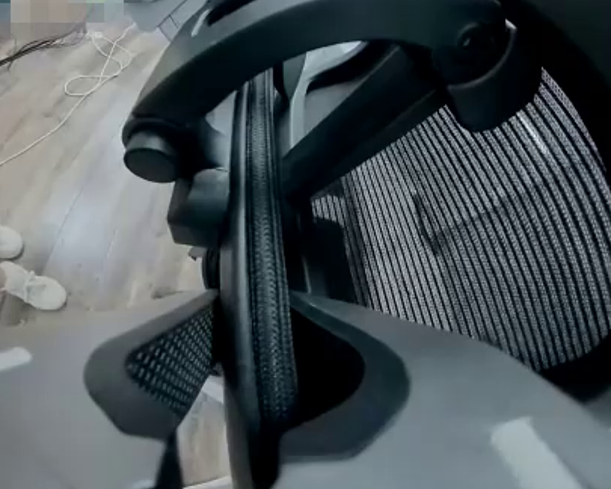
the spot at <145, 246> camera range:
87.1 centimetres
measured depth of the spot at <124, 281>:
77.5 centimetres
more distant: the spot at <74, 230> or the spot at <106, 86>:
the spot at <106, 86>
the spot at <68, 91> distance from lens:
58.1 centimetres
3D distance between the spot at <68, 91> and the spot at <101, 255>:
90.1 centimetres
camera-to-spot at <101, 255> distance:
71.4 centimetres
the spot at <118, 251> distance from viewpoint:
77.1 centimetres
